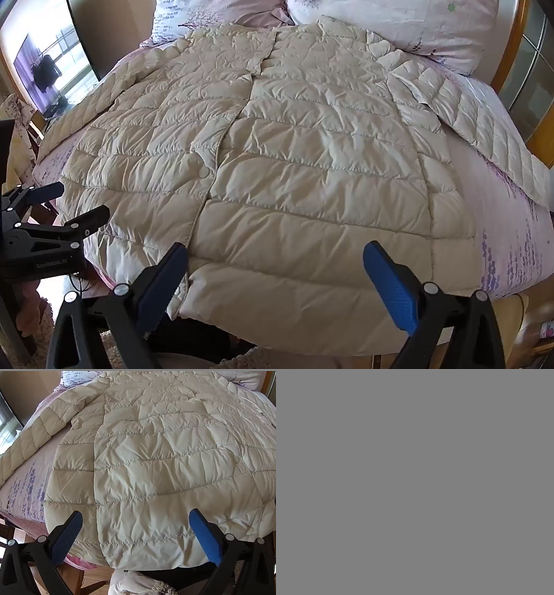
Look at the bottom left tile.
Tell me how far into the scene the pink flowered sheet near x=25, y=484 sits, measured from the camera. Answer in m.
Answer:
~0.185 meters
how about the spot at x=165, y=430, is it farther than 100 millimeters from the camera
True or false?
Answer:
true
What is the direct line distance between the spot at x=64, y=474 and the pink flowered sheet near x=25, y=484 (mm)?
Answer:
~128 millimeters
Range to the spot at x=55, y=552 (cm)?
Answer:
~6.0 centimeters
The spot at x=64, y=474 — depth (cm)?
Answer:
~15.6 centimeters
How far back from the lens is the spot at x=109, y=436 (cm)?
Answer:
~18.0 centimeters
